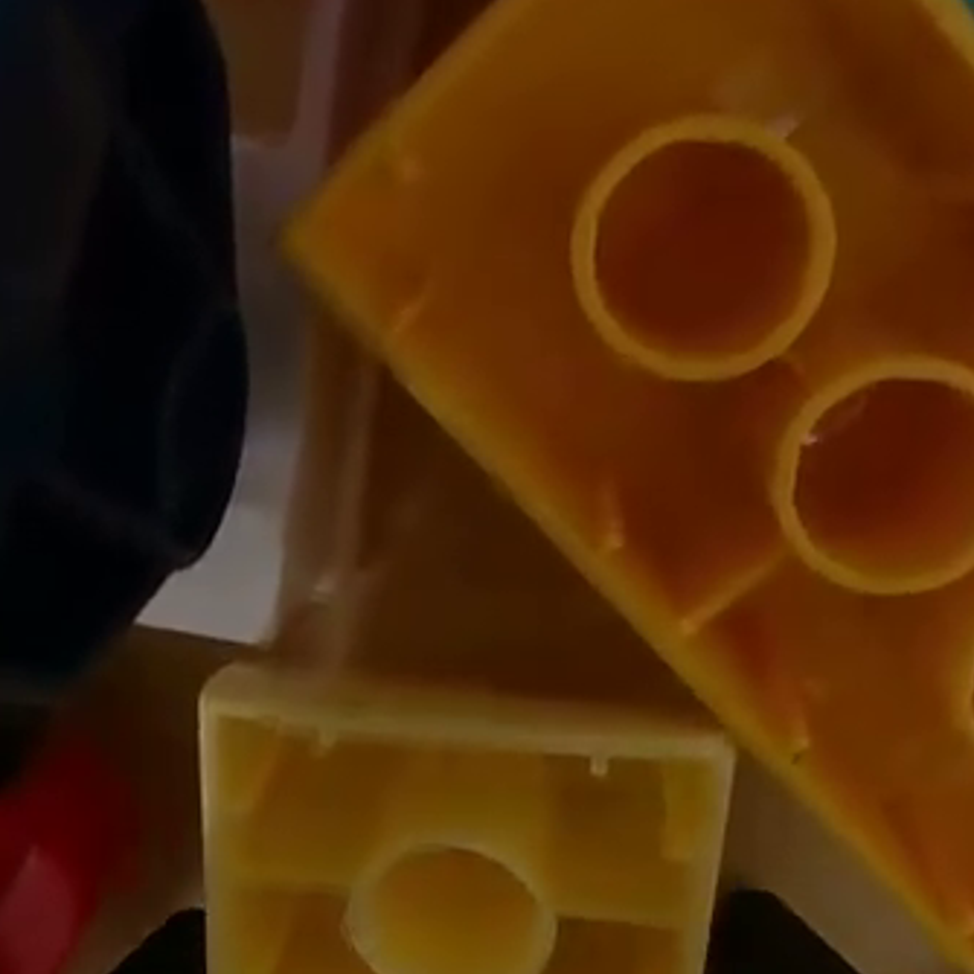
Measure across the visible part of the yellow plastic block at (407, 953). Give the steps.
True size ≈ 3.3 cm
Opposite edges: (210, 953), (705, 953)
Apparent size = 705 − 210 = 495 px
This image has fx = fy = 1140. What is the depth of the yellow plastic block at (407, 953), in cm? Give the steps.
Distance = focal length × true size / apparent size = 1140 × 3.3 / 495 = 7.6 cm
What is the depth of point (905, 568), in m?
0.063
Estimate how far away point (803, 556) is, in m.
0.063
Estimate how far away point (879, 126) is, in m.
0.061
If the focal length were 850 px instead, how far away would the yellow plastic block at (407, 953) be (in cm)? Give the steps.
Distance = focal length × true size / apparent size = 850 × 3.3 / 495 = 5.7 cm
